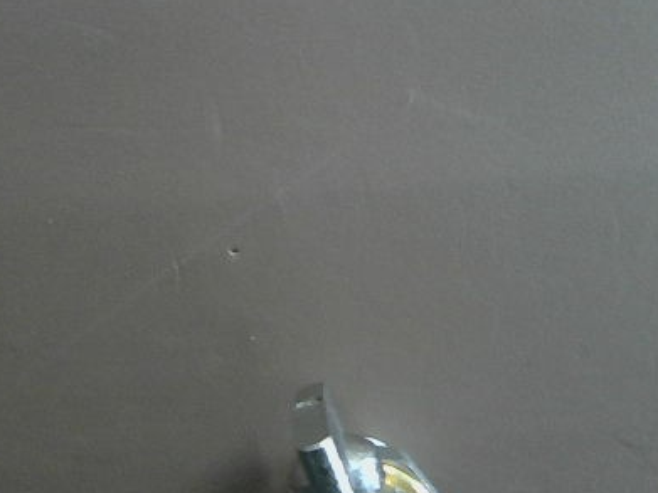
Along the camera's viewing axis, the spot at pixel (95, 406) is 22.6 cm out.
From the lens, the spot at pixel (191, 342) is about 22.7 cm away.
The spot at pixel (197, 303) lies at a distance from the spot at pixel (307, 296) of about 3.2 cm.
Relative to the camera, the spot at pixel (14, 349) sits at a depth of 22.5 cm.
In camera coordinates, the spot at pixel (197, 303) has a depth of 22.7 cm.
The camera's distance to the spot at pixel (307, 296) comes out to 22.8 cm.
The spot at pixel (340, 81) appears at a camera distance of 22.6 cm.
